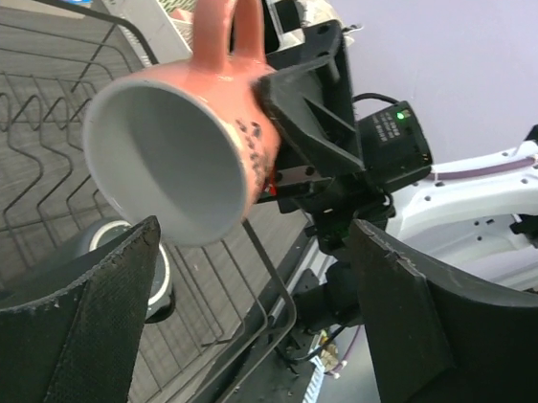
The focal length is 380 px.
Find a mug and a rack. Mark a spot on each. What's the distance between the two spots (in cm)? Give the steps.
Mug: at (181, 143), depth: about 15.6 cm
Rack: at (32, 69), depth: about 44.8 cm
Difference in the image plane: about 27.3 cm
Depth difference = 44.8 - 15.6 = 29.2 cm
Total distance = sqrt(difference in the image plane^2 + depth difference^2) = sqrt(27.3^2 + 29.2^2) = 40.0 cm
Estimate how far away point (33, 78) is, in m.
0.436
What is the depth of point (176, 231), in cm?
15.4
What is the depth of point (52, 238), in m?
0.353
